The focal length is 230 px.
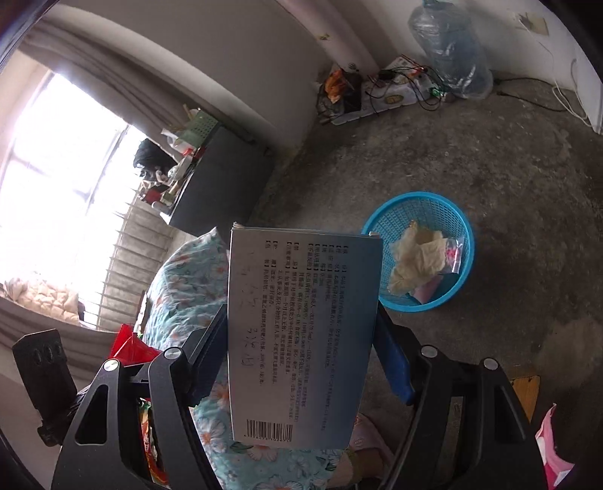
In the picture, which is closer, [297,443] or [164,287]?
[297,443]

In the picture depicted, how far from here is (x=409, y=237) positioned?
516 millimetres

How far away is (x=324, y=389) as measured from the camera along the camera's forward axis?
0.095 m

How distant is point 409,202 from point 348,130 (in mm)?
692

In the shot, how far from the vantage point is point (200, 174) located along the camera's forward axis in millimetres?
1019

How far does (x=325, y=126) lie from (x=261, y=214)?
23.06 inches

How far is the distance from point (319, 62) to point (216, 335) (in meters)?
1.483

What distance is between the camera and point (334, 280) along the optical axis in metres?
0.097

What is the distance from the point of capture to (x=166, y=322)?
39.3cm

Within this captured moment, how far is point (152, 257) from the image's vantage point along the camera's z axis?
7.144ft

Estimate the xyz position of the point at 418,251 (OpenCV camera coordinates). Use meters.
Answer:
(0.277, 0.007, 0.489)

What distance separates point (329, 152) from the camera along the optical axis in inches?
40.06

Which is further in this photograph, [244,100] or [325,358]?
[244,100]

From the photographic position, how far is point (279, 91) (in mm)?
1012

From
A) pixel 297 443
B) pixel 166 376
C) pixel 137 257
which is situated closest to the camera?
pixel 166 376

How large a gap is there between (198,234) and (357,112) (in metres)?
0.974

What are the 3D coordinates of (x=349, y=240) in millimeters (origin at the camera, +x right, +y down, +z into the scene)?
(22, -4, 97)

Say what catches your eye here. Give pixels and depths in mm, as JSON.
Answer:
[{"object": "barcode", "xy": [269, 430], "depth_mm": 94}]
